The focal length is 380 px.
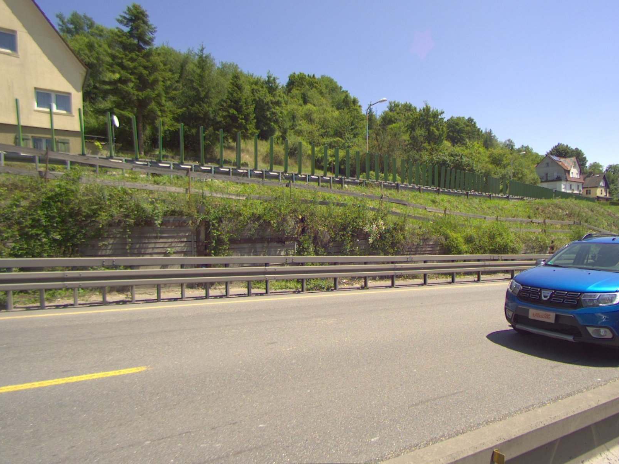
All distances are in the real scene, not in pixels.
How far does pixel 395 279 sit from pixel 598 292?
294 inches

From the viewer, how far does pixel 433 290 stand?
32.9 feet

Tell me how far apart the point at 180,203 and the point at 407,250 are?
8041 mm

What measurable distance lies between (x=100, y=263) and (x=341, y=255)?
5687 mm

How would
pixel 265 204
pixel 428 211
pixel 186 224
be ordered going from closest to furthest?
pixel 186 224 < pixel 265 204 < pixel 428 211

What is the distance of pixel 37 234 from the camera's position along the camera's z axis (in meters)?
8.69

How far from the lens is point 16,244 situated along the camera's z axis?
849 centimetres

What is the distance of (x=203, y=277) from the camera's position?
868 cm

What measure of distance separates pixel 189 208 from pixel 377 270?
17.6 ft

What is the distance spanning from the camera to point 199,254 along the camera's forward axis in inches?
350

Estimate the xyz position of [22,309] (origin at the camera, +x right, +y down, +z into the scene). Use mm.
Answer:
(-5105, 1338, 7170)

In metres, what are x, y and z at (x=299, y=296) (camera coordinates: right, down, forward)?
(-0.23, 1.46, 8.96)

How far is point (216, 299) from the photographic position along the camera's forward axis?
28.2ft

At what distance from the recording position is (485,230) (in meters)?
15.8

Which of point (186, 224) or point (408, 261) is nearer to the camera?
point (186, 224)

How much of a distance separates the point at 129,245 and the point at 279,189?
4251mm

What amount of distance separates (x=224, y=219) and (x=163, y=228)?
4.92 ft

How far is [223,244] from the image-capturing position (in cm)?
1046

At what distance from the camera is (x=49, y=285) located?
24.5ft

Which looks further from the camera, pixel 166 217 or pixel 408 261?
pixel 408 261

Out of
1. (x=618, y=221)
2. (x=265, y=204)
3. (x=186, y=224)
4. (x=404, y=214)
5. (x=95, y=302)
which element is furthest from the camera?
(x=618, y=221)

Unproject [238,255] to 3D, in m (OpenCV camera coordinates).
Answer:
(-1.68, 0.53, 9.27)

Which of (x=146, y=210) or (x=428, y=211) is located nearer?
(x=146, y=210)
